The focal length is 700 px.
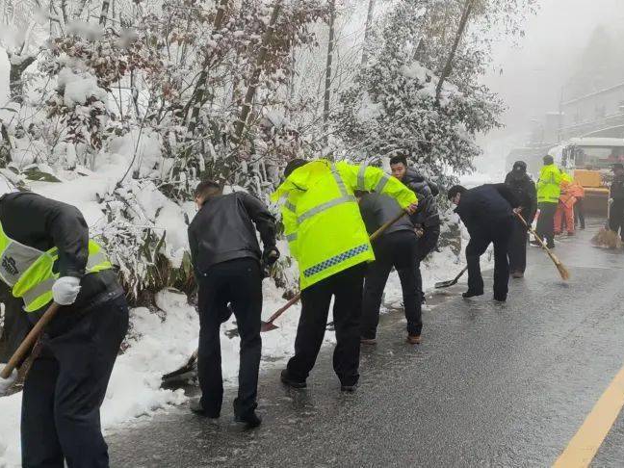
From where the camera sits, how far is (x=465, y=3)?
12963 millimetres

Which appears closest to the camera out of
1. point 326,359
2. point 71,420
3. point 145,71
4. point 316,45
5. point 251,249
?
point 71,420

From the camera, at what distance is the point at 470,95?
42.1 ft

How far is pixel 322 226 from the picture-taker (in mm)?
4648

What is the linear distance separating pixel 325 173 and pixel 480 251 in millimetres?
3941

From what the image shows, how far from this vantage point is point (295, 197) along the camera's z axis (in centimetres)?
479

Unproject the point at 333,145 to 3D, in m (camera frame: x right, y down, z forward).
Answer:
(0.36, -1.43, 11.41)

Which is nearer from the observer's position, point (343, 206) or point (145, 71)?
point (343, 206)

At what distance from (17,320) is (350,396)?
2.27m

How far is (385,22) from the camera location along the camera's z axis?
13183mm

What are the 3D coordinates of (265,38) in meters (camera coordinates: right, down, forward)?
(-0.52, -2.22, 8.01)

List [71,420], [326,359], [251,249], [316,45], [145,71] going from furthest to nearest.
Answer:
[316,45] → [145,71] → [326,359] → [251,249] → [71,420]

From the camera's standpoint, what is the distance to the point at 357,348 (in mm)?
4849

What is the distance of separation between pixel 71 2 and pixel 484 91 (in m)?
7.88

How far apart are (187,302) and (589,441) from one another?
13.1 ft

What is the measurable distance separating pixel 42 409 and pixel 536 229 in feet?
38.5

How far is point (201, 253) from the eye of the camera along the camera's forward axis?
4323mm

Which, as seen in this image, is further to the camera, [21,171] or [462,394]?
[21,171]

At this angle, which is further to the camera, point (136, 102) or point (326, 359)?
point (136, 102)

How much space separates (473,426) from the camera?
4120 mm

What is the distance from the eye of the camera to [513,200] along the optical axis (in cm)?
823

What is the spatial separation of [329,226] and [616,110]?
268ft

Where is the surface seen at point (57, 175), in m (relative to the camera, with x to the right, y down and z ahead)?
(-2.30, -0.53, 6.57)
